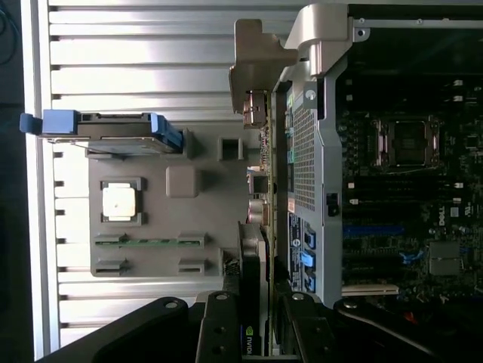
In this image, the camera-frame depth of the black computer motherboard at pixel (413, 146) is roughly 402 millimetres.
